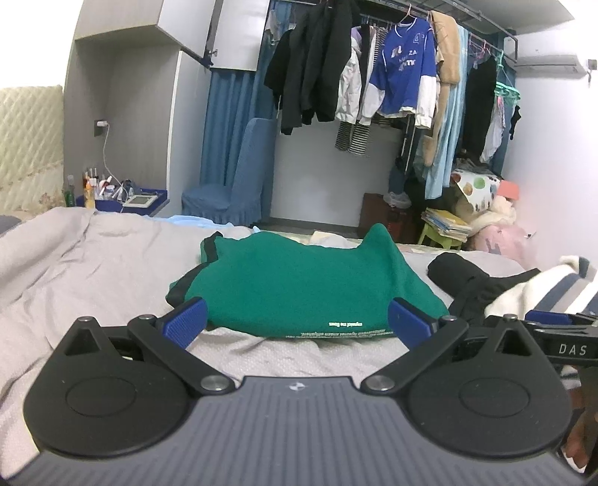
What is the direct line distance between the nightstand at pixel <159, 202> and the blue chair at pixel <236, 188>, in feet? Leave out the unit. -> 1.5
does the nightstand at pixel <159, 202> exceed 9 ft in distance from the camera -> Nope.
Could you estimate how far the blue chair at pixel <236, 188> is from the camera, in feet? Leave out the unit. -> 5.2
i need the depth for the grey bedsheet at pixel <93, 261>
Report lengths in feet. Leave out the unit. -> 1.9
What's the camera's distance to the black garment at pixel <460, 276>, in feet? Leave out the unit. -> 2.0
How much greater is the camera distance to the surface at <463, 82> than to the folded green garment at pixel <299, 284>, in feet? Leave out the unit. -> 2.7
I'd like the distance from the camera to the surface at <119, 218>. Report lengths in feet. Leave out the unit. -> 2.5
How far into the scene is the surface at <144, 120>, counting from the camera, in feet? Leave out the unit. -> 4.2
